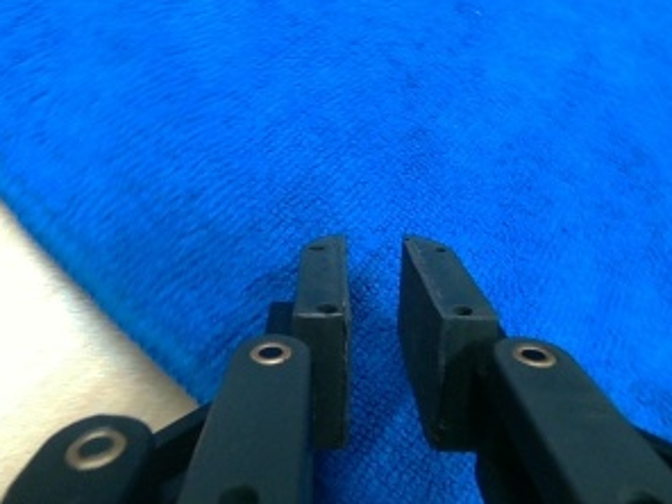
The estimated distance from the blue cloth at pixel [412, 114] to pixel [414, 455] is 11 centimeters.
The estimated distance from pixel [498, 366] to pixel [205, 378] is 6 centimeters.
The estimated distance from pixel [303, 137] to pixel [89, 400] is 9 centimeters.
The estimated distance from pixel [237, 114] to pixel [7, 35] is 6 centimeters.
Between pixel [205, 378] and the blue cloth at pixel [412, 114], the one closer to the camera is pixel [205, 378].
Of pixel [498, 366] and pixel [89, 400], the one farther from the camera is pixel [89, 400].
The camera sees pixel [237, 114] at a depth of 14 centimeters.
